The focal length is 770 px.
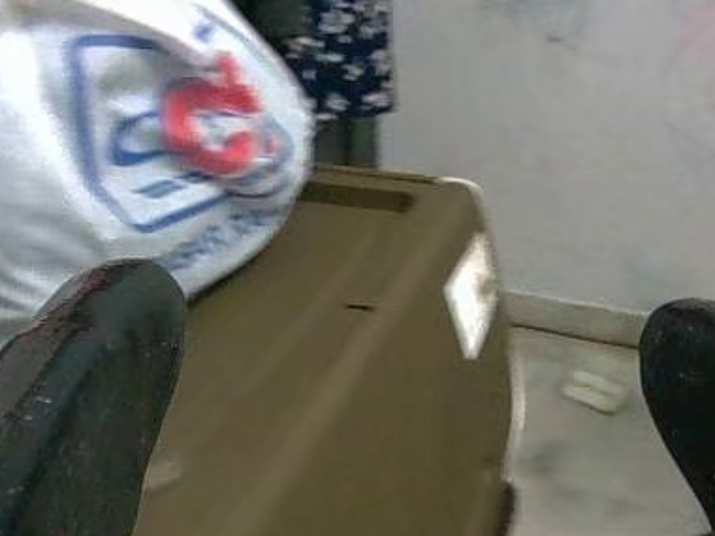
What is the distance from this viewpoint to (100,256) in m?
0.333

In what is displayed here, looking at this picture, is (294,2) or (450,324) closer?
(450,324)

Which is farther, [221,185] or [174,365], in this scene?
[221,185]

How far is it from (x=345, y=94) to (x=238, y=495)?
3.453ft

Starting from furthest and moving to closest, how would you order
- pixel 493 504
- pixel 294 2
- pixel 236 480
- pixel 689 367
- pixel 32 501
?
1. pixel 294 2
2. pixel 493 504
3. pixel 236 480
4. pixel 689 367
5. pixel 32 501

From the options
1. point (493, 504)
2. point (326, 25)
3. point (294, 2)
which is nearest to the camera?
point (493, 504)

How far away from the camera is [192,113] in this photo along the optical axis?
38.6cm

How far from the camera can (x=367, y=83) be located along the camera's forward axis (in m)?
1.278

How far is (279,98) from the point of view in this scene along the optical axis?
1.599ft

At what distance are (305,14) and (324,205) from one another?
0.479 meters

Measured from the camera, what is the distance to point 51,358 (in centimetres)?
7.1

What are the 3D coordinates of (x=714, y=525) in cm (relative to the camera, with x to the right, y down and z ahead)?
(4.1, 3.0, 8.8)

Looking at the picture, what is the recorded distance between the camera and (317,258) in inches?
18.09

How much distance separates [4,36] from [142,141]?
2.95 inches

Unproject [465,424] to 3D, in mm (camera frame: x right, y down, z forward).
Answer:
(64, 93, 457)

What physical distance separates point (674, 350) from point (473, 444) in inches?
15.25

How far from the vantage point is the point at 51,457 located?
0.064 metres

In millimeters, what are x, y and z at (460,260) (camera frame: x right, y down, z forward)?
(64, -5, 482)

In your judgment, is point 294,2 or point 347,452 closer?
point 347,452

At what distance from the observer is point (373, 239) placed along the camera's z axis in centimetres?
47.7

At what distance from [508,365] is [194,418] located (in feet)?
0.988

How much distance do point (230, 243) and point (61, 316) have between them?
34.6cm

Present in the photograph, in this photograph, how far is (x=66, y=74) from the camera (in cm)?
33.7
